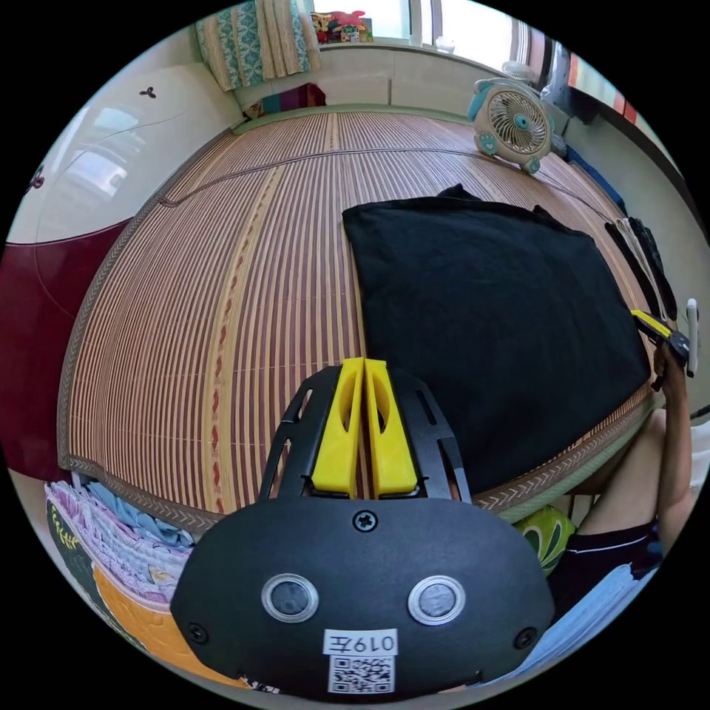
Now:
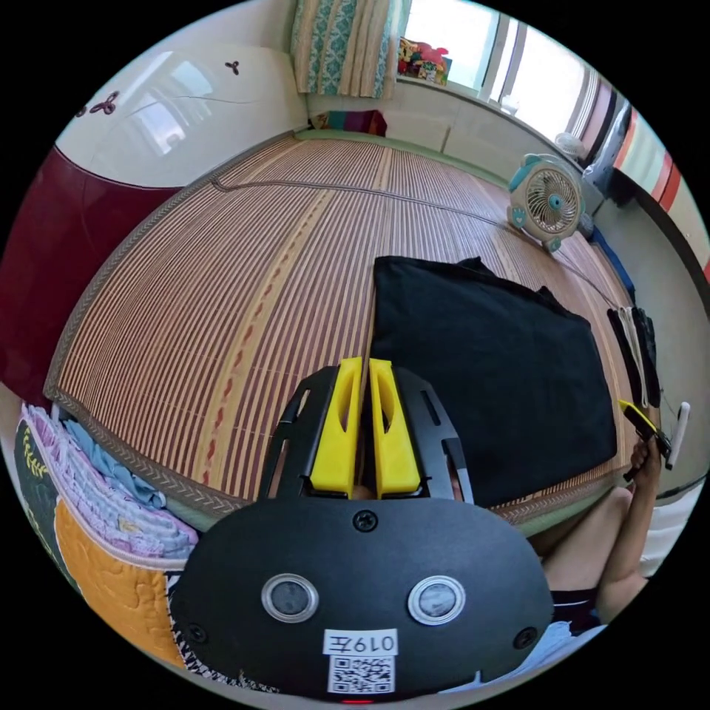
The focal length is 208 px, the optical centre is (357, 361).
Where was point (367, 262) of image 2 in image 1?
[335, 220]
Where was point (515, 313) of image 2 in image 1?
[516, 236]
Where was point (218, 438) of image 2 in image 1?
[219, 459]
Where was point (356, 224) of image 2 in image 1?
[314, 188]
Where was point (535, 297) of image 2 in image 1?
[532, 217]
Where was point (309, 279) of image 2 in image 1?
[275, 257]
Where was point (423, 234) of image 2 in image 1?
[391, 178]
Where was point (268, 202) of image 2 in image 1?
[218, 198]
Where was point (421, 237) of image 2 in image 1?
[389, 180]
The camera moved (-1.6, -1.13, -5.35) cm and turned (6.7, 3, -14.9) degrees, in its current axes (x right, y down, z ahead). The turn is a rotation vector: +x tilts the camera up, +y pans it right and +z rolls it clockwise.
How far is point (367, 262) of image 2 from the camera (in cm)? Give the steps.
Same point in image 1: (335, 220)
Lens distortion: too large to triangulate
Depth ≈ 38.7 cm
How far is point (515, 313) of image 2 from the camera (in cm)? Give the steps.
Same point in image 1: (516, 236)
Lens distortion: too large to triangulate
Depth ≈ 35.8 cm
